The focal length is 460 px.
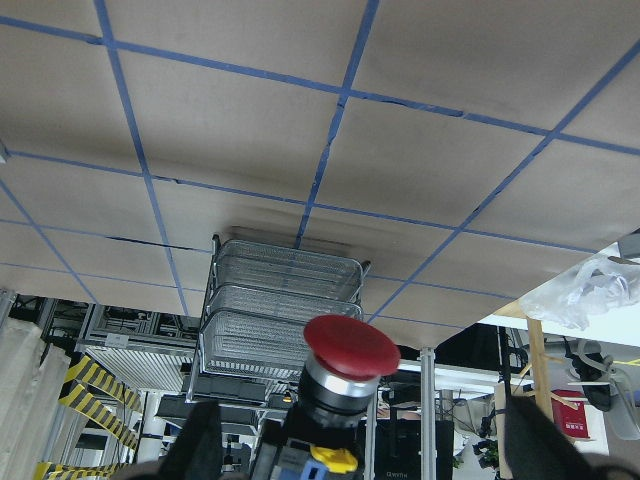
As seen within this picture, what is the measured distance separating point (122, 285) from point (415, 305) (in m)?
0.708

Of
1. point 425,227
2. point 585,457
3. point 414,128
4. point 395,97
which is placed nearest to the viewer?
point 585,457

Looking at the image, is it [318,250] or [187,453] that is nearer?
[187,453]

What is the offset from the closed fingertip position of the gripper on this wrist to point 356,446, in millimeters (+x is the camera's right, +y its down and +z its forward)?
(10, 80, 151)

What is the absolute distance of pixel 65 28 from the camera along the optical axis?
1.471 feet

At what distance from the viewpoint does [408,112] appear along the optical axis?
0.507 m

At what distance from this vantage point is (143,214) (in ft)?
2.577

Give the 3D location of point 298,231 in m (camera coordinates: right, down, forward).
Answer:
(-0.041, -0.018, 0.785)

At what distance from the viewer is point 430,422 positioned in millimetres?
1257

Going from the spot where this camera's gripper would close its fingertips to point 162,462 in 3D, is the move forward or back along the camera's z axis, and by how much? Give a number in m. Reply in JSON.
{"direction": "back", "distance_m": 0.048}

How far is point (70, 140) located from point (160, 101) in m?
0.171

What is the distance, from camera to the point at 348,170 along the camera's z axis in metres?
0.616

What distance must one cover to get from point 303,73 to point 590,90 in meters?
0.285

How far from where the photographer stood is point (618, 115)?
0.481m

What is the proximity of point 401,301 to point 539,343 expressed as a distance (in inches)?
15.43

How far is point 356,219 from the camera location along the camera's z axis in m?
0.733

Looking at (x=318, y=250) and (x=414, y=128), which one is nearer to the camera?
(x=414, y=128)

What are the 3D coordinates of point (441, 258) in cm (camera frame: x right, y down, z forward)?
(21.3, 3.0, 83.2)

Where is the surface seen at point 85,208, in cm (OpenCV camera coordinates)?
(-40.0, -5.7, 78.2)

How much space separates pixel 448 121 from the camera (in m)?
0.514

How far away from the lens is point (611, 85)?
0.447 m

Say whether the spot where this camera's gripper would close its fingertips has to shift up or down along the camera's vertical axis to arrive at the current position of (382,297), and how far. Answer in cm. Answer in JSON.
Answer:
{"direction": "down", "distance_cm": 6.7}

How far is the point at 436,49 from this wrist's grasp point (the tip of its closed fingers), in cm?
37.1

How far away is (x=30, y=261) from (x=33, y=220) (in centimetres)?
23.9

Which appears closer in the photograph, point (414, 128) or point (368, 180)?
point (414, 128)

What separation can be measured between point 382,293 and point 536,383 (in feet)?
1.569

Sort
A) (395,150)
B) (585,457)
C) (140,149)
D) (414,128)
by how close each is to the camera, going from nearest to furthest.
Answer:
(585,457) < (414,128) < (395,150) < (140,149)
